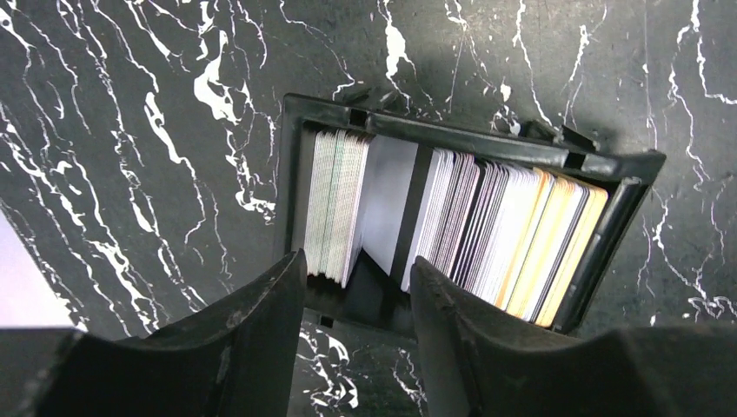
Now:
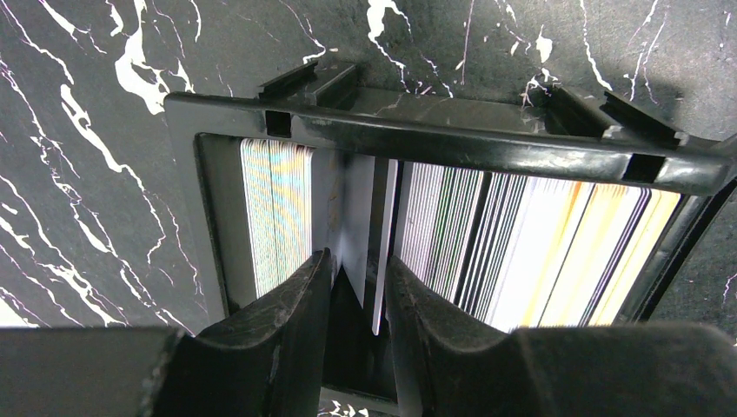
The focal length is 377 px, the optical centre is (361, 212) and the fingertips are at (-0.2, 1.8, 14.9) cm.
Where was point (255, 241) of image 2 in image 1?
[312, 209]
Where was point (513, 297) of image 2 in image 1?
[494, 271]
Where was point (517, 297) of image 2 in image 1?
[497, 271]
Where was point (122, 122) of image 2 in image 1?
[190, 124]
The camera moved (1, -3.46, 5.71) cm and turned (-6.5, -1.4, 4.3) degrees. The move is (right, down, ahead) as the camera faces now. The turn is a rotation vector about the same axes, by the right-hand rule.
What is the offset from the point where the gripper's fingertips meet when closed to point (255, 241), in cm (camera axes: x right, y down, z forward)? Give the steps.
Match in image 1: (312, 209)
Lens distortion: small
With the camera's turn undone = (312, 209) rotated by (6.5, 1.4, -4.3) degrees = (319, 169)
Parallax in y = 169 − 241 = -72 px
Pixels from centre = 169 − 212 = -43 px
Depth = (focal length × move down − pixels from centre × move ahead) ÷ parallax = (377 × (-3.46) − (-43) × 5.71) ÷ (-72) = (-1304.42 − (-245.53)) ÷ (-72) = -1058.89 ÷ (-72) = 14.7 cm
Right of the camera = (x − centre x) × depth ÷ focal length = (255 − 361) × 14.7 ÷ 377 = -4.1 cm
Down from the camera = (y − centre y) × depth ÷ focal length = (241 − 212) × 14.7 ÷ 377 = 1.1 cm
Offset = (right, down, depth) − fingertips = (-4.1, 1.1, 14.7) − (-0.2, 1.8, 14.9) = (-3.9, -0.7, -0.2) cm
Would closing now pinch that exact spot? maybe
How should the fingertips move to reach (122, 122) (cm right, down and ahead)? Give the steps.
Match in image 1: (190, 124)
Lens distortion: small
With the camera's turn undone = (190, 124) rotated by (6.5, 1.4, -4.3) degrees = (188, 92)
Parallax in x = 188 − 122 = 66 px
Pixels from centre = 188 − 361 = -173 px
Depth = (focal length × move right − pixels from centre × move ahead) ÷ parallax = (377 × 1 − (-173) × 5.71) ÷ 66 = (377 − (-987.83)) ÷ 66 = 1364.83 ÷ 66 = 20.7 cm
Right of the camera = (x − centre x) × depth ÷ focal length = (122 − 361) × 20.7 ÷ 377 = -13.1 cm
Down from the camera = (y − centre y) × depth ÷ focal length = (122 − 212) × 20.7 ÷ 377 = -4.9 cm
Offset = (right, down, depth) − fingertips = (-13.1, -4.9, 20.7) − (-0.2, 1.8, 14.9) = (-12.9, -6.7, 5.8) cm
Would closing now pinch that exact spot? no
